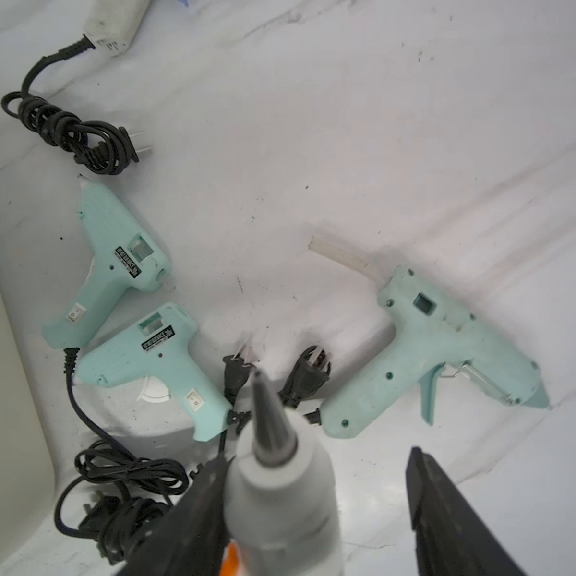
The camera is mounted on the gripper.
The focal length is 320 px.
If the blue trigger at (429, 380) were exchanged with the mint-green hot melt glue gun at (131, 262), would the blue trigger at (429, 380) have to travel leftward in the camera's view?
yes
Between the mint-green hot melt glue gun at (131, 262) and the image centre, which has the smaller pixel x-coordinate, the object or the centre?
the object
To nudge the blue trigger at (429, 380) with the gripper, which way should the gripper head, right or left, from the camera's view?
right
